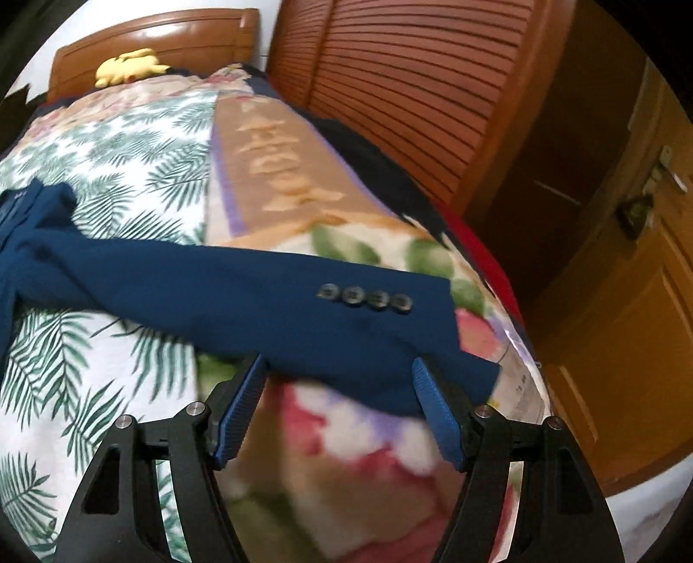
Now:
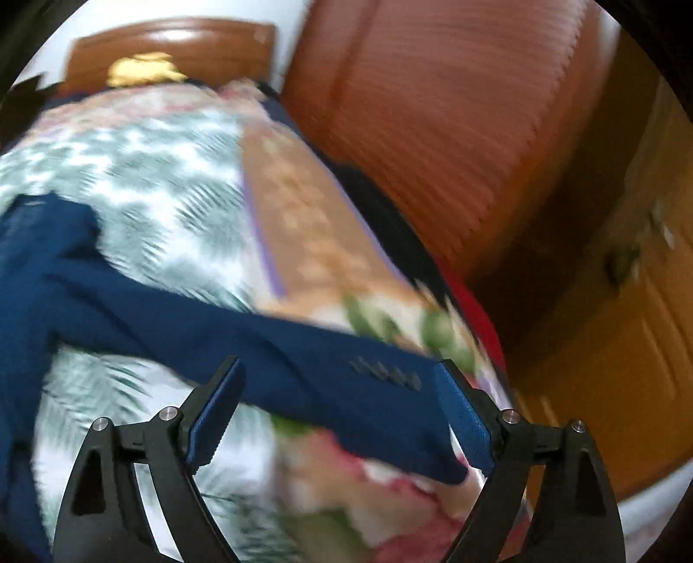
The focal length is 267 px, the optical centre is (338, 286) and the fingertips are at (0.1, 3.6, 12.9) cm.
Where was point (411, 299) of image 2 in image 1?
[396, 227]
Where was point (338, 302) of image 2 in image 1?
[306, 232]
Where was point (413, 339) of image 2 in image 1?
[399, 266]
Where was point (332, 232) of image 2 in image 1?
[305, 170]
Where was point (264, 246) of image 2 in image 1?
[229, 190]
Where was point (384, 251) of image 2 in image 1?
[365, 185]
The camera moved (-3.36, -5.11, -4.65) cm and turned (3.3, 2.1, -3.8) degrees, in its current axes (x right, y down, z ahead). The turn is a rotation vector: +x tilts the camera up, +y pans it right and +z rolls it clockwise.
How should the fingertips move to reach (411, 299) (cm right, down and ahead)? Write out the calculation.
Same point in image 1: (396, 227)
Lens distortion: small
Without the rotation = (396, 227) rotated by (-3.3, -2.1, 3.8) degrees = (388, 247)
Disparity in y = 247 - 299 = -52 px
Pixels from centre = 247 - 286 = -39 px
Depth = (focal length * move down - pixels from centre * move ahead) / disparity = (267 * (-5.11) - (-39) * (-4.65)) / (-52) = (-1364.37 - 181.35) / (-52) = -1545.72 / (-52) = 29.7 cm
Right of the camera: about 8.3 cm
Down from the camera: about 1.5 cm
Offset = (right, down, depth) - fingertips = (8.3, 1.5, 29.7) - (0.1, 3.6, 12.9) = (8.2, -2.1, 16.8) cm
Between the fingers? no
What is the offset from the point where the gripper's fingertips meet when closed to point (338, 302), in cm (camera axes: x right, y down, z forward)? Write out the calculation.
Same point in image 1: (306, 232)
Lens distortion: small
Without the rotation = (306, 232) rotated by (-3.3, -2.1, 3.8) degrees = (300, 245)
Disparity in y = 245 - 302 = -57 px
Pixels from centre = 245 - 286 = -41 px
Depth = (focal length * move down - pixels from centre * move ahead) / disparity = (267 * (-5.11) - (-41) * (-4.65)) / (-57) = (-1364.37 - 190.65) / (-57) = -1555.02 / (-57) = 27.3 cm
Right of the camera = (x - centre x) * depth / focal length = (338 - 338) * 27.3 / 267 = 0.0 cm
Down from the camera = (y - centre y) * depth / focal length = (302 - 286) * 27.3 / 267 = 1.6 cm
Offset = (right, down, depth) - fingertips = (0.0, 1.6, 27.3) - (0.1, 3.6, 12.9) = (-0.1, -2.0, 14.4) cm
Between the fingers? no
